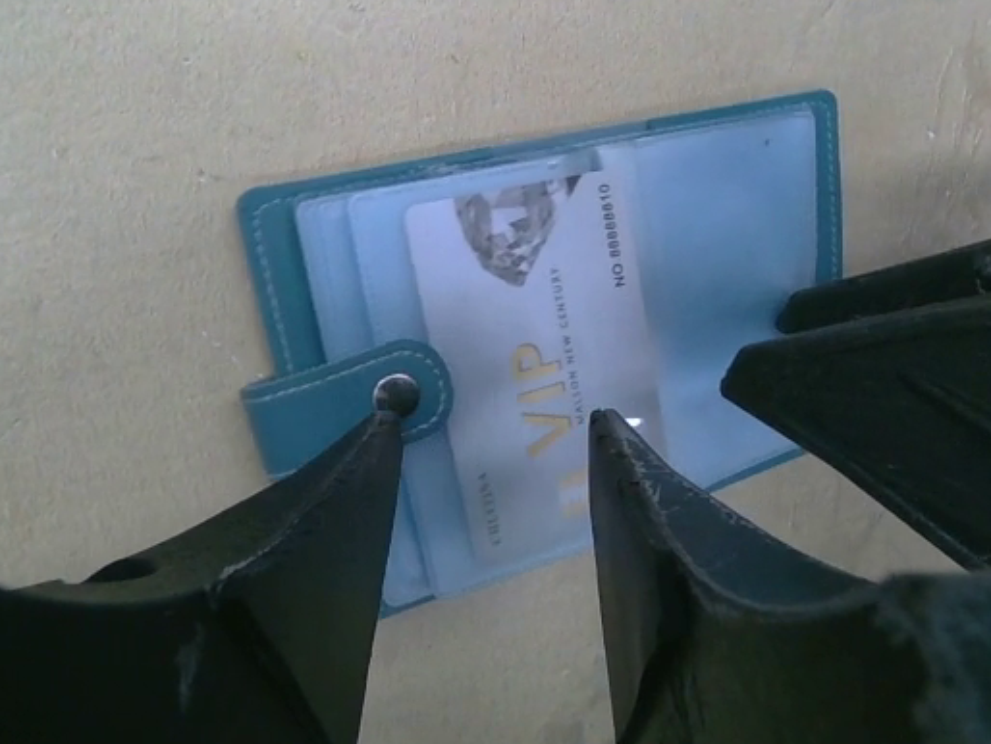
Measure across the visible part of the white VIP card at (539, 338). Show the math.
True span: about 9.2 cm
Edge pixels: (511, 187), (578, 541)
Apparent span = sqrt((578 - 511)^2 + (541 - 187)^2) = 360 px
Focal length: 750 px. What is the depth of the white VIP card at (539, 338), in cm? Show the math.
Depth = focal length * true span / apparent span = 750 * 9.2 / 360 = 19.2 cm
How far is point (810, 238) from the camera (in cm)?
21.5
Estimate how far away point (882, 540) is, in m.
0.24
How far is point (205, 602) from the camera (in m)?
0.06
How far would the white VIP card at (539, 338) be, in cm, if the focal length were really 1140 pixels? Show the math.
Depth = focal length * true span / apparent span = 1140 * 9.2 / 360 = 29.1 cm
